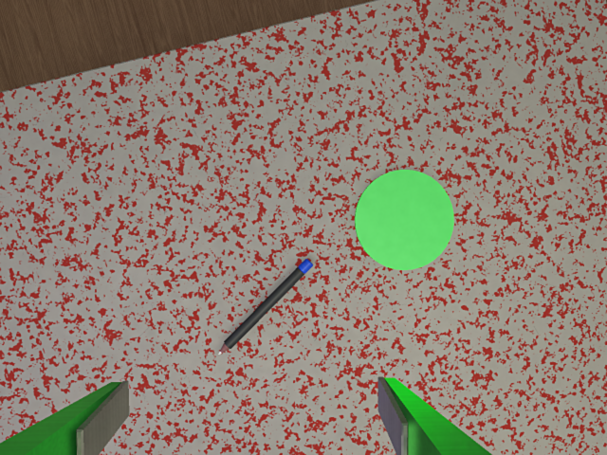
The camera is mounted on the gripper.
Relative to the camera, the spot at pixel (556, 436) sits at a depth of 43.3 cm.
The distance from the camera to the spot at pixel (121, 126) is 39.5 cm.
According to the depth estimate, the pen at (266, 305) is 39.9 cm from the camera.
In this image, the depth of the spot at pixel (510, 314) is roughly 42.6 cm.
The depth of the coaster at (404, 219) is 41.1 cm.
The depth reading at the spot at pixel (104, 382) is 40.1 cm.
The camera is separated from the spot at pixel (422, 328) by 42.0 cm.
